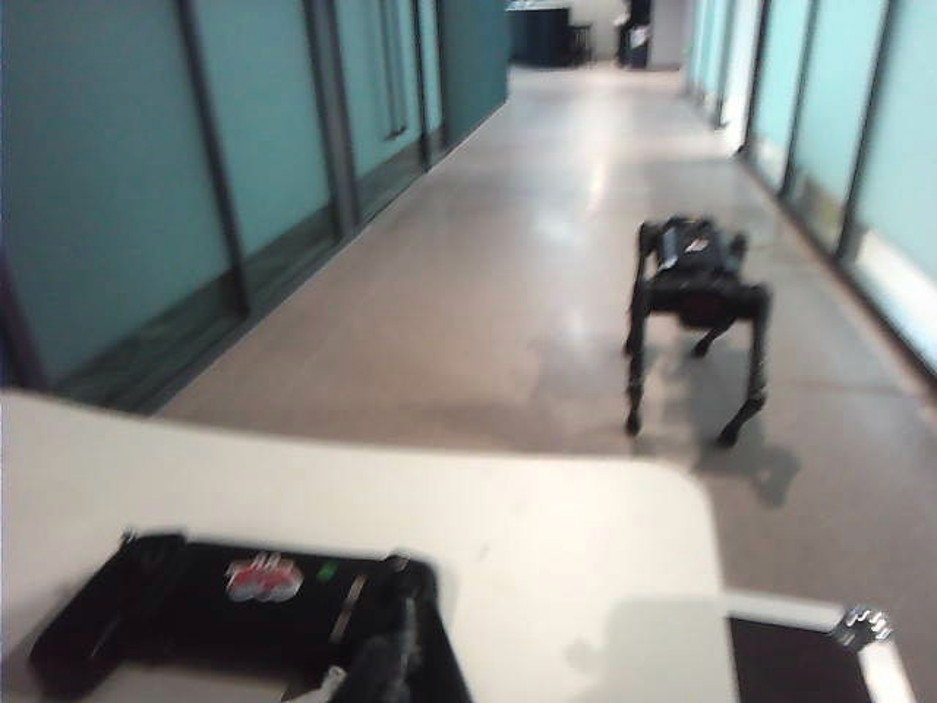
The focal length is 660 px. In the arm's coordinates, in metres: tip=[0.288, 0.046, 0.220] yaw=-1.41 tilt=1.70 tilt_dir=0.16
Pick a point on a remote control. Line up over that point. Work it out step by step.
Remote control: at (227, 604)
Where the gripper would land: below the picture
Error right in the picture ~ -0.152 m
Error up in the picture ~ 0.230 m
Picture right, in the arm's axes = (cos(yaw), sin(yaw)) = (cos(-1.41), sin(-1.41)) = (0.160, -0.987)
Picture up, in the arm's axes = (-sin(yaw), cos(yaw)) = (0.987, 0.160)
Move = error right * picture right + error up * picture up = -0.152 * (0.160, -0.987) + 0.230 * (0.987, 0.160) = (0.203, 0.187) m
Target = tip + move = (0.288, 0.046) + (0.203, 0.187) = (0.491, 0.233) m
Length of the move = sqrt(0.203**2 + 0.187**2) = 0.276 m
Already lined up (within 0.02 m)? 0.276 >= 0.02, so no
